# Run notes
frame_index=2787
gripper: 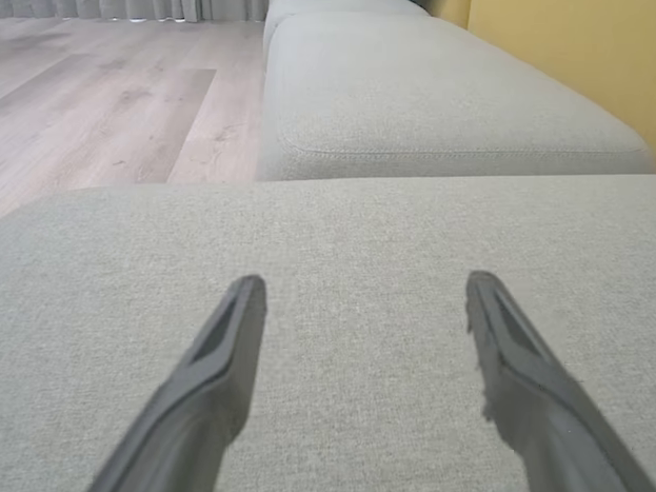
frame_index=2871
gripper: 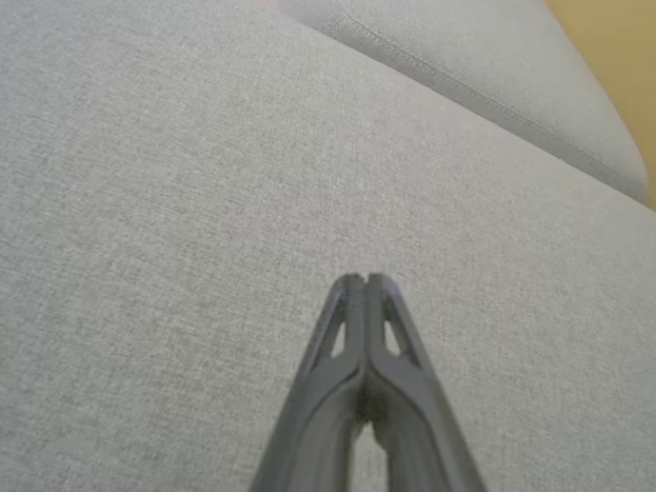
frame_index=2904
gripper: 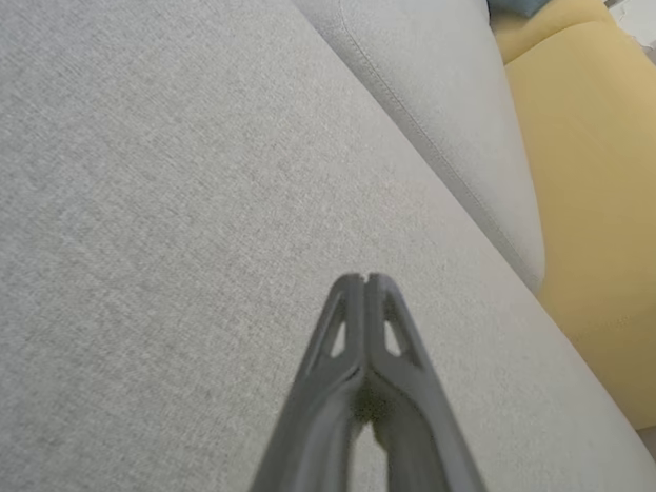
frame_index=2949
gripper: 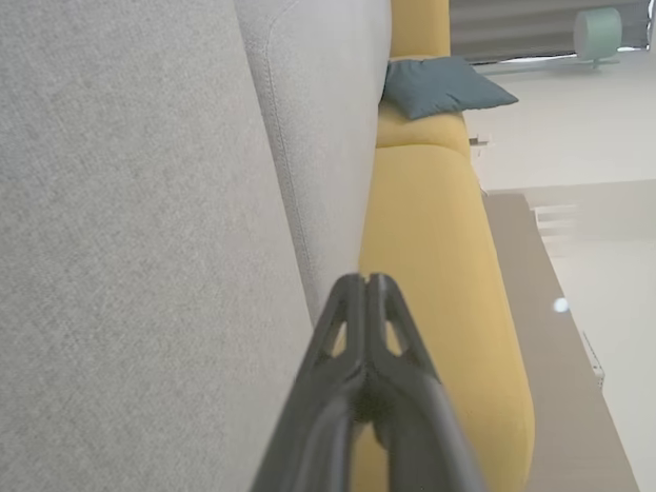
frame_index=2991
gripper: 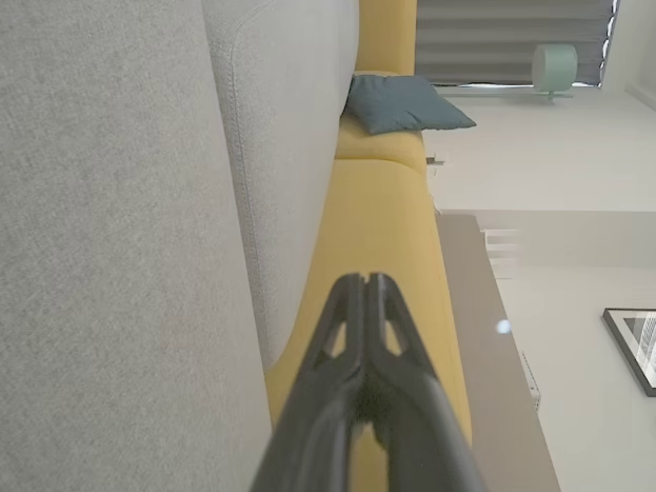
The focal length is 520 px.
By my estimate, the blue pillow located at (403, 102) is 197.8 centimeters from the camera.
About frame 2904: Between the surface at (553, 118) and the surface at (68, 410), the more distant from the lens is the surface at (553, 118).
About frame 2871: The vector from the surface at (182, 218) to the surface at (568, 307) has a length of 21.9 centimeters.
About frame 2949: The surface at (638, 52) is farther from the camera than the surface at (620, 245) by 135.9 centimeters.
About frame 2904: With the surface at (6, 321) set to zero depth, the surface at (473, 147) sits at 56.0 centimeters.
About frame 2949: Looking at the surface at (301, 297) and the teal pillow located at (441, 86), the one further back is the teal pillow located at (441, 86).
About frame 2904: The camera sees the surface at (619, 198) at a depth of 88.1 centimeters.
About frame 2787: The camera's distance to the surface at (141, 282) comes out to 33.9 centimeters.
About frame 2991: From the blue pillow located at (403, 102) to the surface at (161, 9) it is 176.9 centimeters.
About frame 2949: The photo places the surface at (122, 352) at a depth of 21.7 centimeters.
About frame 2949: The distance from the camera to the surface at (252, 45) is 59.5 centimeters.
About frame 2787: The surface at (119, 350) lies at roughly 28.6 centimeters from the camera.
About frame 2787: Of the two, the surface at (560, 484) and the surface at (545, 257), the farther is the surface at (545, 257).
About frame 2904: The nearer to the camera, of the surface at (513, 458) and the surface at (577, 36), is the surface at (513, 458).
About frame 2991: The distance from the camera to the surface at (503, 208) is 208.0 centimeters.
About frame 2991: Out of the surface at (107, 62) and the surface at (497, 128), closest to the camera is the surface at (107, 62).
